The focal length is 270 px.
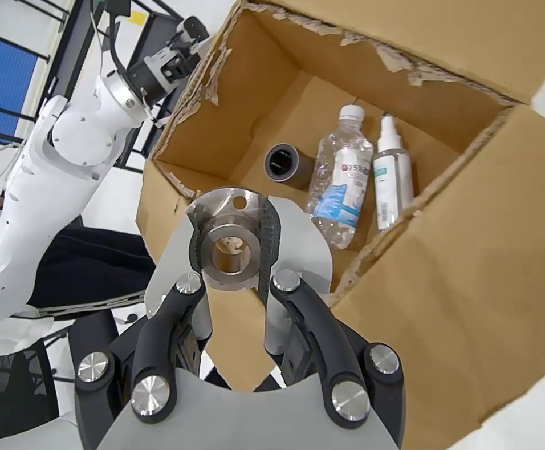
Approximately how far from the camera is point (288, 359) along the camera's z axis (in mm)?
92

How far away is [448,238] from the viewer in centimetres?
17.9

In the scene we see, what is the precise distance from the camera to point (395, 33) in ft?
0.656

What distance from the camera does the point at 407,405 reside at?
0.202 meters

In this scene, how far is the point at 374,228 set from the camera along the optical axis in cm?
35.7

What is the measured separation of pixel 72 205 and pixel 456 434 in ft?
1.681

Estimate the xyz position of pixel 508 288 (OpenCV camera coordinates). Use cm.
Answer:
(14.4, 4.0, 16.9)

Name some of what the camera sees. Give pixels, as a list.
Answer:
- silver flanged metal ring (227, 230)

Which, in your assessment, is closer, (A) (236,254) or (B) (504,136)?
(A) (236,254)

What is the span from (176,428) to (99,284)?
982 millimetres

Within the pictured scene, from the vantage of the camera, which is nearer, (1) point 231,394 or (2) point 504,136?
(1) point 231,394

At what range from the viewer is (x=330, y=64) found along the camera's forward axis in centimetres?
31.7

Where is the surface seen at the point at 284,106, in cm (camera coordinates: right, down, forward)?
(1.3, -18.5, 43.1)

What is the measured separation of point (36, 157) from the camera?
0.340 metres

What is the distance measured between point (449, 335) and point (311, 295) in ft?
0.511

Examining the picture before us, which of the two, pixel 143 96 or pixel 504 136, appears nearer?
pixel 504 136

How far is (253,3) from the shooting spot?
11.52 inches

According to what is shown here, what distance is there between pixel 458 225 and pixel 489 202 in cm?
2.2
